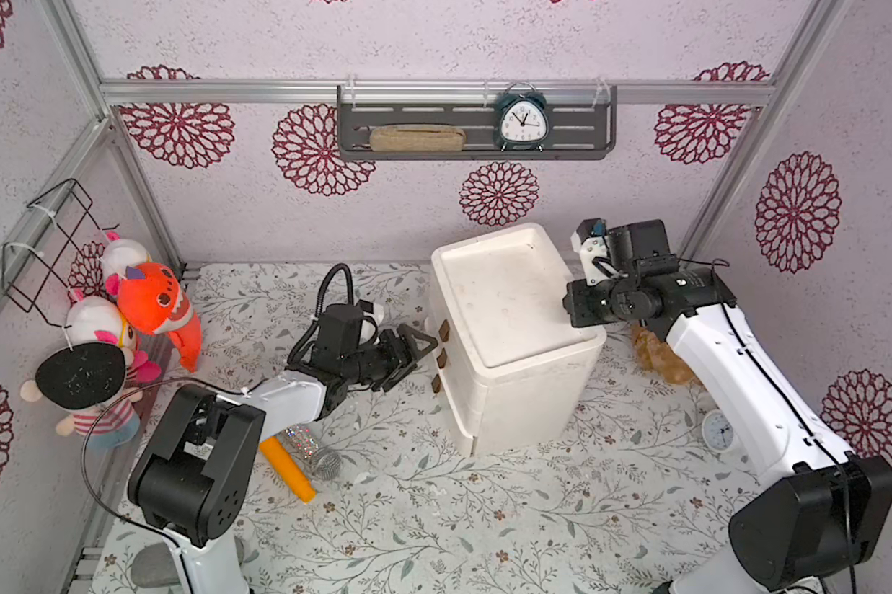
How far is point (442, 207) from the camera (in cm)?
117.4
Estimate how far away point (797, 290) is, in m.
0.938
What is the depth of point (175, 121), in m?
1.007
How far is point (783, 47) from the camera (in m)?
0.903
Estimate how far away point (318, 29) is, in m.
0.883
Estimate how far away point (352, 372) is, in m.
0.807
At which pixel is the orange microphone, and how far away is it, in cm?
(277, 454), 92.0 cm
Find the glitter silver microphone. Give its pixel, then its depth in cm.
(319, 465), 88.6 cm
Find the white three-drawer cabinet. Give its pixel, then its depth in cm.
(518, 368), 76.0 cm
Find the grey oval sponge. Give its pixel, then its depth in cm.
(153, 566), 79.7 cm
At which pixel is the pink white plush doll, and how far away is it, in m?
(99, 320), 0.874 m
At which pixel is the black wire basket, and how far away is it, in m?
(40, 273), 0.774 m
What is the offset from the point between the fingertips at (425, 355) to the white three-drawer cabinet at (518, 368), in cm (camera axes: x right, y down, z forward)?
12.6, 0.7, -17.2
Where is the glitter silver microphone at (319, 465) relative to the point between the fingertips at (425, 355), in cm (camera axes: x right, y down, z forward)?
-17.8, 17.9, -4.6
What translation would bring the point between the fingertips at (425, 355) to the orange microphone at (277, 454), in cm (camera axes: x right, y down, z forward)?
-25.4, 17.0, -1.2
